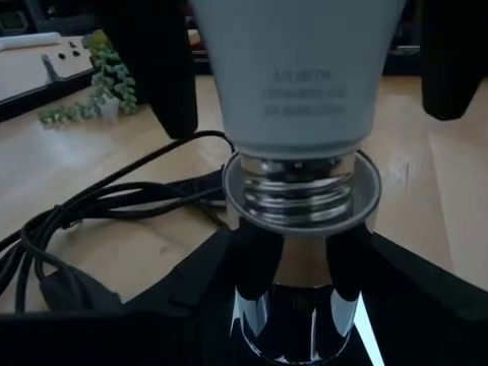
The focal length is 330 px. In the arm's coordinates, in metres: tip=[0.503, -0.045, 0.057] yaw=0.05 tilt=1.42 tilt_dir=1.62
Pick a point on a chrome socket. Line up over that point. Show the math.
Chrome socket: pixel (295, 299)
Spot straight below the gripper: (297, 337)
Gap right in the picture: about -0.002 m
Gap up in the picture: about -0.024 m (measured in the arm's xy plane; from this camera angle, the point appears above the landing spot)
Picture right, in the arm's axes = (cos(yaw), sin(yaw)) = (cos(0.05), sin(0.05)) = (0.999, 0.050)
Picture up, in the arm's axes = (-sin(yaw), cos(yaw)) = (-0.050, 0.999)
Move = gap right * picture right + gap up * picture up = -0.002 * (0.999, 0.050) + (-0.024) * (-0.050, 0.999) = (-0.001, -0.024) m
New position = tip + move = (0.503, -0.045) + (-0.001, -0.024) = (0.502, -0.069) m
Length of the move = sqrt((-0.001)^2 + (-0.024)^2) = 0.024 m
Lined up already (within 0.02 m)? 0.024 >= 0.02, so no
